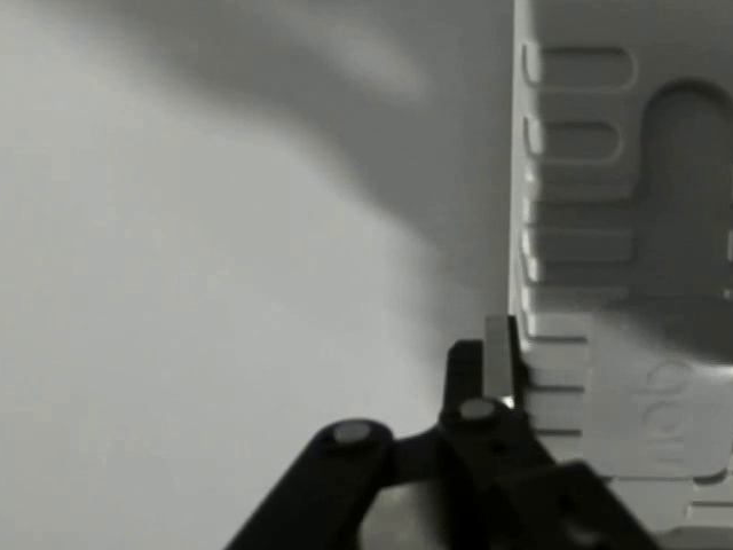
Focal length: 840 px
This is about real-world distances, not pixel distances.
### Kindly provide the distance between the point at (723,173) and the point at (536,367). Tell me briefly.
That's roughly 4.7 cm.

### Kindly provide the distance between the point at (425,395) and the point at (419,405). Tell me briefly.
That's roughly 0.4 cm.

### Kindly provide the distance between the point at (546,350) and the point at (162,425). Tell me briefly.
That's roughly 12.9 cm.

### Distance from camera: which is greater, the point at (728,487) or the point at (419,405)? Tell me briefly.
The point at (419,405), by depth.

